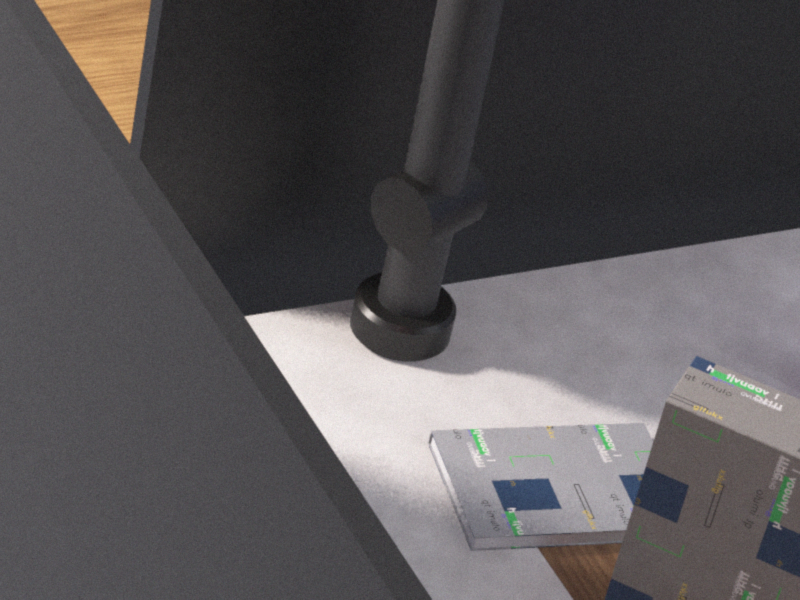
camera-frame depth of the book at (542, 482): ~208 cm
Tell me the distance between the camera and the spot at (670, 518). ~190 cm
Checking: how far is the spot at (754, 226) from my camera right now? ~253 cm
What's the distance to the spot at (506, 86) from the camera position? ~227 cm
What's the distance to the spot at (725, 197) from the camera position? ~248 cm
